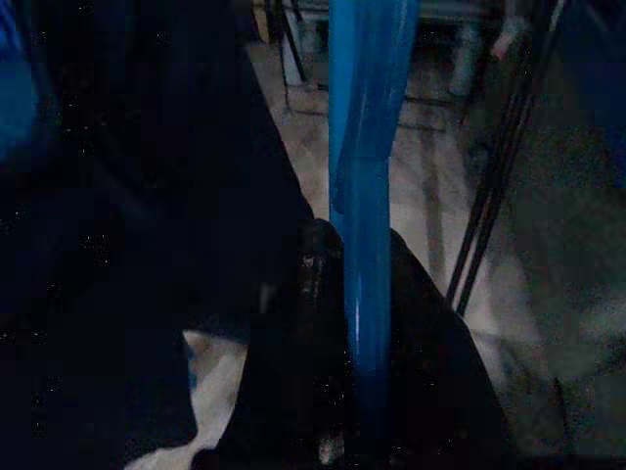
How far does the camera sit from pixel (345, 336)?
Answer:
Somewhere near 63 mm.
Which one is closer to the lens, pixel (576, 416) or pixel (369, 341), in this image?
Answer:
Pixel (369, 341) is closer to the camera.
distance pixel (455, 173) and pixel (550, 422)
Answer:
Roughly 574 mm in a straight line.
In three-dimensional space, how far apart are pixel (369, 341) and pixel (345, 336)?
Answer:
I'd say 4 mm.
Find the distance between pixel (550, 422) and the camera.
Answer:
About 676 mm.
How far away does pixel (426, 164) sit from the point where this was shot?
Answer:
Roughly 1030 mm.
